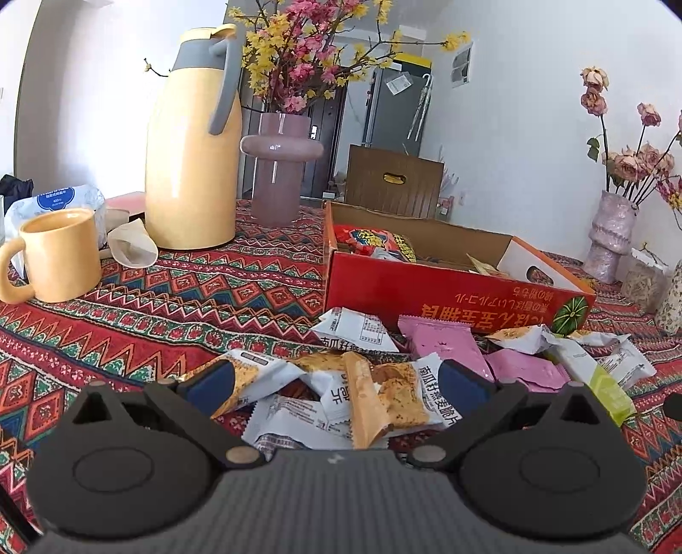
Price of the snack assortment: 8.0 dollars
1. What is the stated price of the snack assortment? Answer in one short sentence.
The snack assortment costs 8.0 dollars.
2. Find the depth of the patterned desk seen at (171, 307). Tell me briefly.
I'd estimate 26.7 centimeters.
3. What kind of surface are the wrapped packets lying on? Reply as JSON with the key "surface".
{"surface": "table covered with a patterned cloth"}
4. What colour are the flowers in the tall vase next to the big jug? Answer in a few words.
Pink and yellow
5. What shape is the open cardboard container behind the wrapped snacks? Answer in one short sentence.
It is a shallow rectangular box.
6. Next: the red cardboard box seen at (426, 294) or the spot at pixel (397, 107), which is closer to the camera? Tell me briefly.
The nearer one is the red cardboard box seen at (426, 294).
